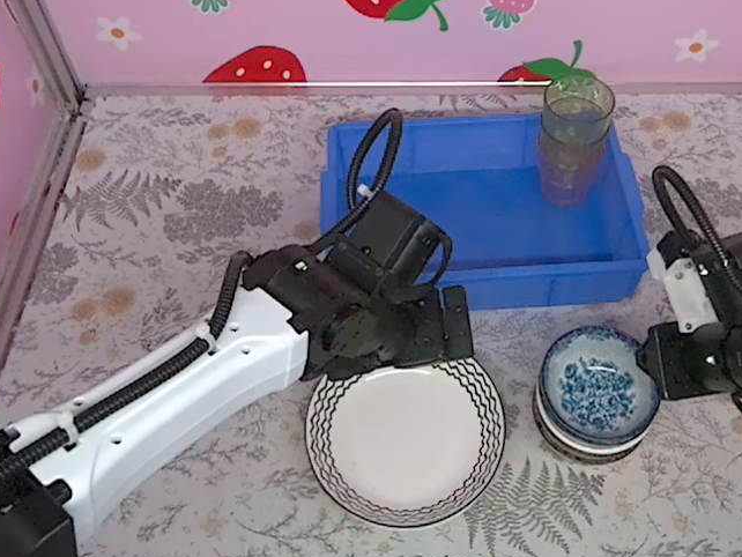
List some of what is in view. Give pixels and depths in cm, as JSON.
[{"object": "pink transparent cup", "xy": [568, 178], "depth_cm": 105.5}, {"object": "yellow transparent cup", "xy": [566, 178], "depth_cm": 105.5}, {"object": "white plate with patterned rim", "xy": [393, 444], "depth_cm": 88.0}]
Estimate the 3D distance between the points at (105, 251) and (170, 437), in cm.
63.4
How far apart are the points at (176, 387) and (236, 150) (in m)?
0.708
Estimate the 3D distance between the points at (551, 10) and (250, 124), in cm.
45.4
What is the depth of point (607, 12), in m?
1.179
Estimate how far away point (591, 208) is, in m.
1.100
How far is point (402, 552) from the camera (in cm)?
83.9
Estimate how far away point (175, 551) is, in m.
0.840
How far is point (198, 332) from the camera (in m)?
0.527
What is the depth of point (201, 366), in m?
0.508
